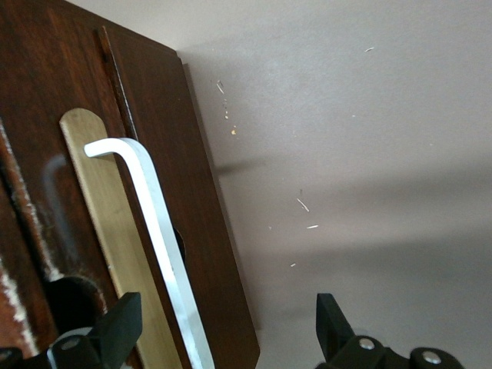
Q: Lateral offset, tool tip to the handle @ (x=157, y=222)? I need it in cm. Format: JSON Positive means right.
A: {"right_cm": -3.9}
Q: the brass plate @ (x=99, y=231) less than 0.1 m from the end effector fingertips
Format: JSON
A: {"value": true}
